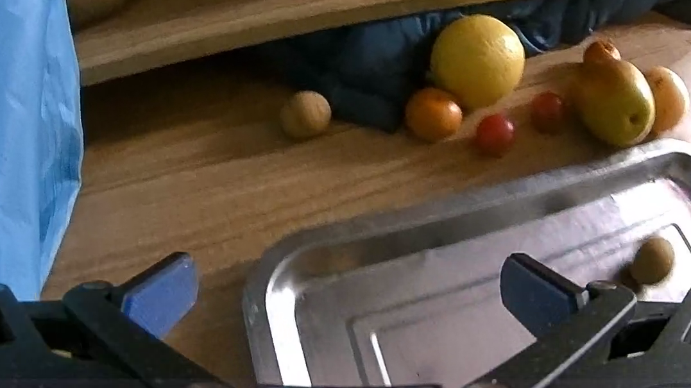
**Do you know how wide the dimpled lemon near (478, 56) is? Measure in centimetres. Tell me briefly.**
Just about 5.5 cm.

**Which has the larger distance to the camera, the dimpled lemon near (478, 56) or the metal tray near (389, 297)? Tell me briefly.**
The dimpled lemon is farther.

